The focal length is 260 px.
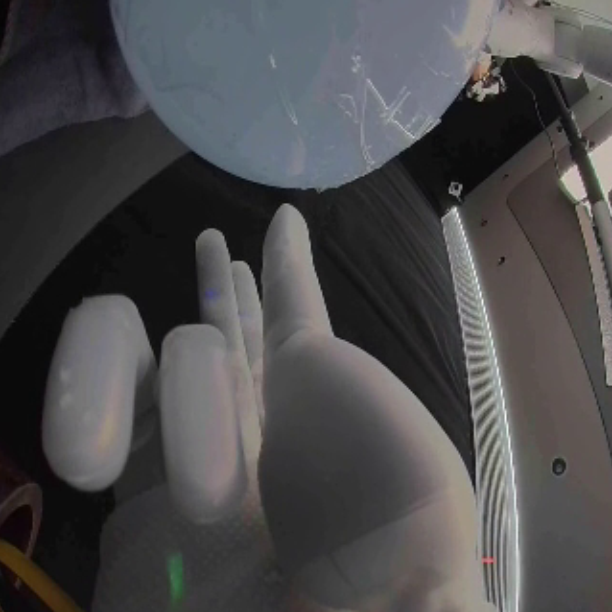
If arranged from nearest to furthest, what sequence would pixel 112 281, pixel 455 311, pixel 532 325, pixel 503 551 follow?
pixel 112 281 < pixel 503 551 < pixel 532 325 < pixel 455 311

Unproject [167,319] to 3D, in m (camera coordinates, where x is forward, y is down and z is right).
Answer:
(0.534, 0.021, -0.312)

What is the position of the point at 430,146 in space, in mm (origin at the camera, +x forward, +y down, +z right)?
(2254, -1307, 1241)

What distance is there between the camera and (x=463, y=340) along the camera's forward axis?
1699 mm

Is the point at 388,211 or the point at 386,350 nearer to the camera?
the point at 386,350

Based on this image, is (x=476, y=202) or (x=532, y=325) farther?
(x=476, y=202)

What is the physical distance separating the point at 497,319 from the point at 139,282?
2015 millimetres

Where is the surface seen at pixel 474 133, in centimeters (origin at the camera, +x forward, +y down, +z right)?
(202.7, -140.0, 164.6)

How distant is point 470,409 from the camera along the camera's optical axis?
139.3 centimetres

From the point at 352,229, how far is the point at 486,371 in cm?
118.5

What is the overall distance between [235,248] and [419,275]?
4.077 feet

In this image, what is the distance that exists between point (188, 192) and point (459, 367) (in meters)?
1.690

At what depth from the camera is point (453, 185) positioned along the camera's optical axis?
233.9 centimetres

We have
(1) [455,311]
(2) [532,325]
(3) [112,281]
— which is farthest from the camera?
(1) [455,311]

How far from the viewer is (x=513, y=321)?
140.2cm

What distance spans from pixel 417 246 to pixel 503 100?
1653 millimetres

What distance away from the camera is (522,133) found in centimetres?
181.7

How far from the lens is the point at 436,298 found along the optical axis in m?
1.627

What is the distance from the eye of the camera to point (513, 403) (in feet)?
3.870

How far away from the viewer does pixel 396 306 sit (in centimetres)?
121.3

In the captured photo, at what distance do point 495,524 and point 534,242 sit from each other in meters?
1.562

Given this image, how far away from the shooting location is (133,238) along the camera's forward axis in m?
0.546

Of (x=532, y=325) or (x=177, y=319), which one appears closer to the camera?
(x=177, y=319)
